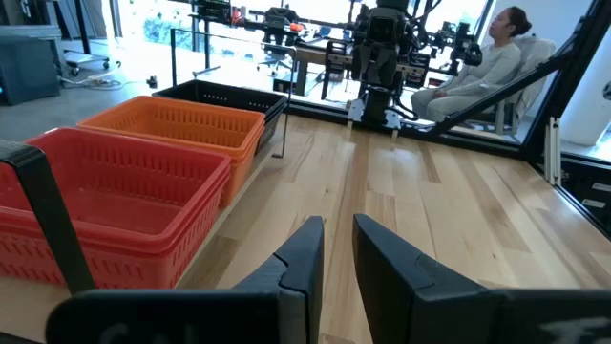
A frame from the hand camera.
EE-frame delta to the black basket at (198, 91) (cm; use signs: + is left and up and forward) = [18.2, 1.4, 39.6]
the orange basket at (221, 129) distance from fingertips (cm) = 29.3
the red basket at (140, 185) sideways correction (cm; use signs: + is left) = 16.8
the red basket at (140, 185) distance to camera (cm) = 28.8
